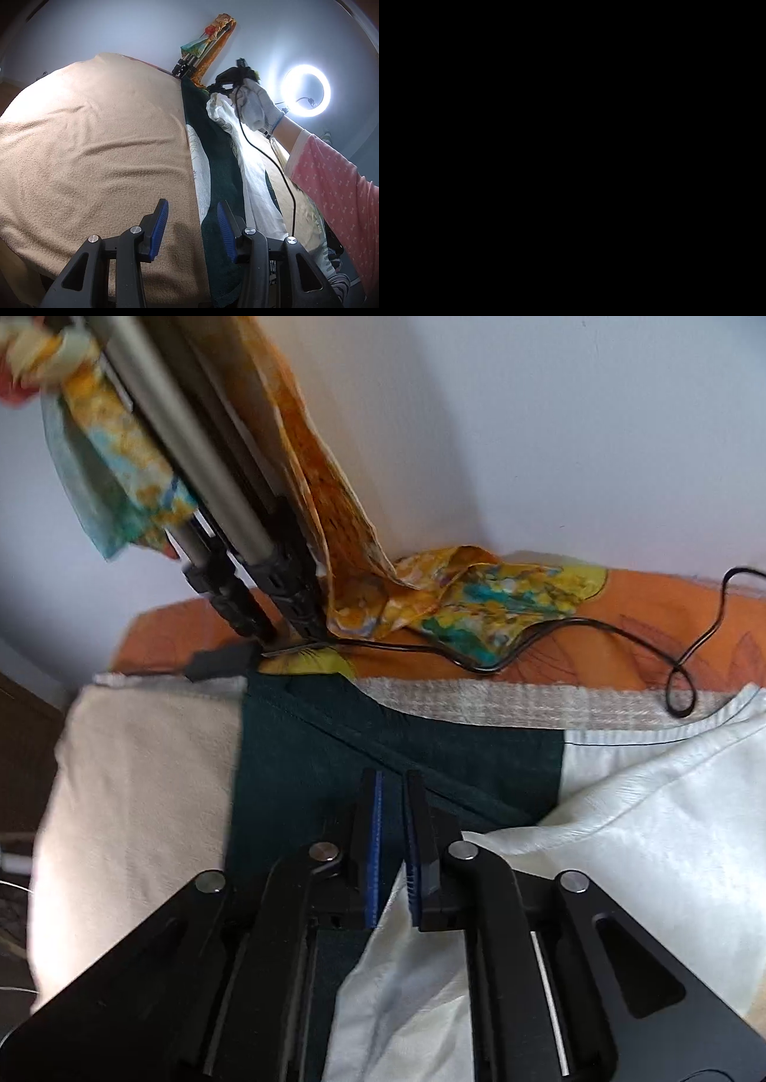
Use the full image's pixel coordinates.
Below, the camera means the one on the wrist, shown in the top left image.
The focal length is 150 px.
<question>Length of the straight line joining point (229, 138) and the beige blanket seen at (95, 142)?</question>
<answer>0.267 metres</answer>
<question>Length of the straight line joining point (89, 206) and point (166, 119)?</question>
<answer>0.188 metres</answer>
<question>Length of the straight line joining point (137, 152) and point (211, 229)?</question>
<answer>0.123 metres</answer>
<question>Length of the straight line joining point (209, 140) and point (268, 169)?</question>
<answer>0.224 metres</answer>
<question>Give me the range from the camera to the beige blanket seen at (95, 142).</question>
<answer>0.136 metres</answer>
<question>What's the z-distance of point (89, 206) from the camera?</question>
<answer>0.096 metres</answer>
